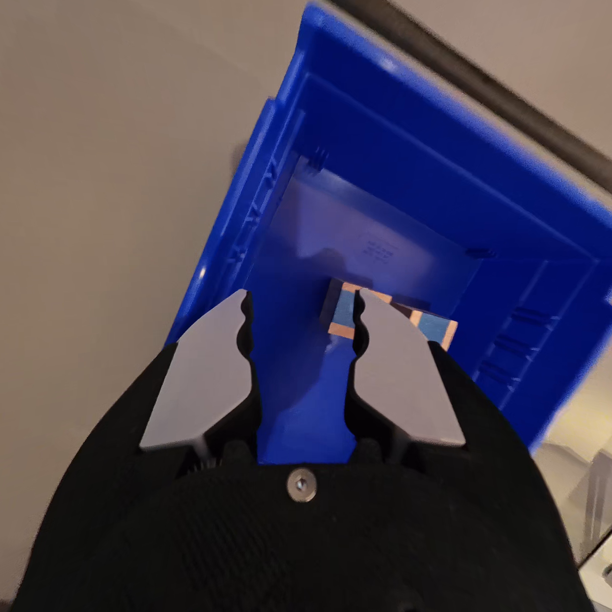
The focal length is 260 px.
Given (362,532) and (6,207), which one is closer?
(362,532)

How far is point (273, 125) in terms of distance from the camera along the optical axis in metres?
0.11

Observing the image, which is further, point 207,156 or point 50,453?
point 50,453

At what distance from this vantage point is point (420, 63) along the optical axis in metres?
0.19

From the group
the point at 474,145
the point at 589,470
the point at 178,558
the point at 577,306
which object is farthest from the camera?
the point at 589,470

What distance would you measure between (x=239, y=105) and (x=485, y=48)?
19.3 centimetres

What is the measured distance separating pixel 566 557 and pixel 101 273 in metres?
0.26

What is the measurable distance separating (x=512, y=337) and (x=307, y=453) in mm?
203

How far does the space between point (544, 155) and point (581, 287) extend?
0.13m

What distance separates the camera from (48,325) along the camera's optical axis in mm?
201

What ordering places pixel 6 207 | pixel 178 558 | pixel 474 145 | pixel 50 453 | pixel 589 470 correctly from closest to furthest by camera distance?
pixel 178 558, pixel 474 145, pixel 6 207, pixel 50 453, pixel 589 470

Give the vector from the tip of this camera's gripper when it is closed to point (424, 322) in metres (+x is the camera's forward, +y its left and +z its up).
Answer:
(0.049, -0.091, -0.019)

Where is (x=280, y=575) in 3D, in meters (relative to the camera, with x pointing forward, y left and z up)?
(0.040, 0.004, -0.042)

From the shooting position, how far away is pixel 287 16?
17.8cm

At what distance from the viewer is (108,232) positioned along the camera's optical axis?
0.633 ft

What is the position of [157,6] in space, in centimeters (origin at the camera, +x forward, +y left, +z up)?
(16.8, 9.7, 19.6)

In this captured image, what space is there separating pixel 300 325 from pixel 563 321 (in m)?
0.18

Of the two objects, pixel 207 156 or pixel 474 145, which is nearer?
pixel 474 145

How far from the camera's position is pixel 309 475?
0.05m

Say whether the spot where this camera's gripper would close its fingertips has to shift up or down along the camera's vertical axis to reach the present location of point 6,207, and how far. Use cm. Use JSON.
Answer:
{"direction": "up", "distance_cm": 6.3}

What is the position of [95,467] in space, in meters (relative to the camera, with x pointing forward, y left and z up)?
(0.056, 0.046, -0.036)

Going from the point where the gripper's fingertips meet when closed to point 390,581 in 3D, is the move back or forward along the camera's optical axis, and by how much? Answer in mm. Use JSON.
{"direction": "back", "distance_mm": 106}

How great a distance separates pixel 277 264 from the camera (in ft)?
0.69

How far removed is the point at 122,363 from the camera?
0.703 ft

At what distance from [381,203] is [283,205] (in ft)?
0.26

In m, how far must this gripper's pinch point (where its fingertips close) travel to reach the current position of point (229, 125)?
0.14

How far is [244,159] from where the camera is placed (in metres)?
0.10
